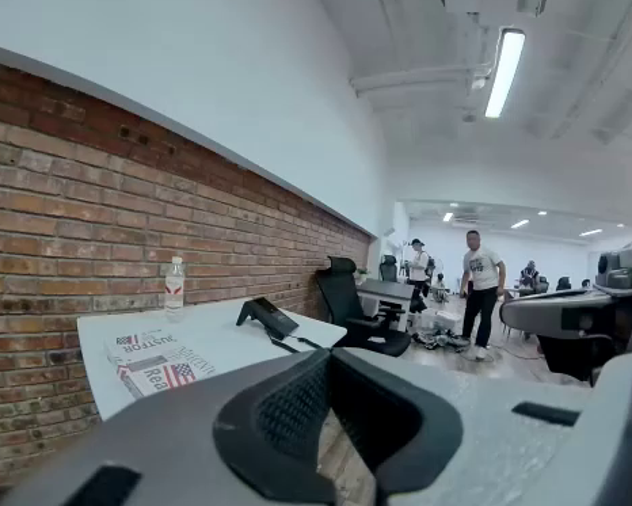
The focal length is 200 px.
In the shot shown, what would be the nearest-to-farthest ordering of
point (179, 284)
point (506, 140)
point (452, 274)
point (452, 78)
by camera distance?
point (179, 284)
point (452, 78)
point (506, 140)
point (452, 274)

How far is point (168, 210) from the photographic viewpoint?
0.714m

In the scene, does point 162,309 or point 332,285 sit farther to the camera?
point 332,285

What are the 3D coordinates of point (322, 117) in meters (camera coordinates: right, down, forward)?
(0.036, -1.001, 1.346)

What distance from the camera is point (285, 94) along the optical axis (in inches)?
38.54

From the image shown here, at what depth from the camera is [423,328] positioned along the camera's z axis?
9.975 feet

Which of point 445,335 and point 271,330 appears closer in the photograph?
point 271,330

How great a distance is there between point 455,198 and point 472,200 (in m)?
0.282

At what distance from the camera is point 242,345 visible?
0.588 meters

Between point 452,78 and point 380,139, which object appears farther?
point 380,139

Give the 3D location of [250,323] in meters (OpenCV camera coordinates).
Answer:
(-0.261, 0.279, 0.774)

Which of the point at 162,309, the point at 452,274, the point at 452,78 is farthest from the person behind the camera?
the point at 452,274

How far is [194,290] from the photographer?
85.0cm

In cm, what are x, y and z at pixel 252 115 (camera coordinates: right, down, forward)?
(-29.8, -63.4, 82.9)

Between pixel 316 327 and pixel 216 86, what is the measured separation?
1072 mm

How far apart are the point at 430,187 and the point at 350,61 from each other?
7.292 feet

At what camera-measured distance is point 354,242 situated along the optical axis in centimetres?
267.8

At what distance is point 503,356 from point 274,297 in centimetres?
317.0

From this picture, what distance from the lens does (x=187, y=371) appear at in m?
0.361

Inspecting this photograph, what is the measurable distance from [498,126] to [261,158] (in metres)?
3.437

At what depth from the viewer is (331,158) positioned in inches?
60.54

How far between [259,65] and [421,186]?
3.035m

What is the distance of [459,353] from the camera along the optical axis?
2.240 meters
